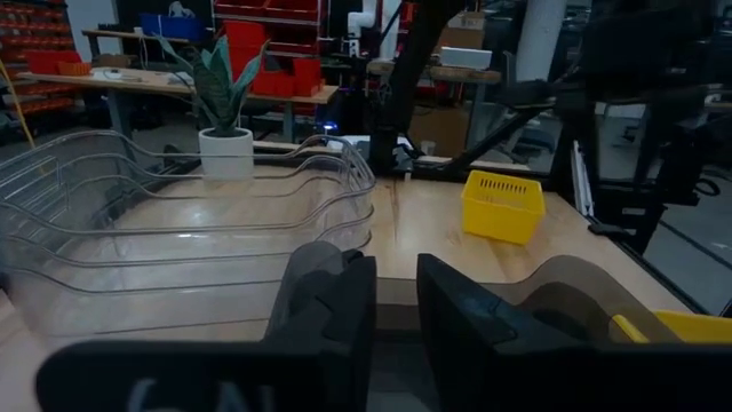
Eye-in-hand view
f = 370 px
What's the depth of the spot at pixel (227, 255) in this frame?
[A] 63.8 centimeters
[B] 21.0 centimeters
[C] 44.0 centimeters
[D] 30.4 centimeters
[C] 44.0 centimeters

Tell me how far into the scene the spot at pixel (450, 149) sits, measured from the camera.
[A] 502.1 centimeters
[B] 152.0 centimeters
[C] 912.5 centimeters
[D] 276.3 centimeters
[D] 276.3 centimeters

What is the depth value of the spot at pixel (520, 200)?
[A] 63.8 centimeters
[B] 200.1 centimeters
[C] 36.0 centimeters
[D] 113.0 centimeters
[A] 63.8 centimeters

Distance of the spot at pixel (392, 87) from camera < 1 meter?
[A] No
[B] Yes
[B] Yes

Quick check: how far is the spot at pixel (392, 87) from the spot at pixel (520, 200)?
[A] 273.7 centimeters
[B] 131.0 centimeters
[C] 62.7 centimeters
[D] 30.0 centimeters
[D] 30.0 centimeters

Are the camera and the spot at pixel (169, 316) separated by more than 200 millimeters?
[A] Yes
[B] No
[A] Yes

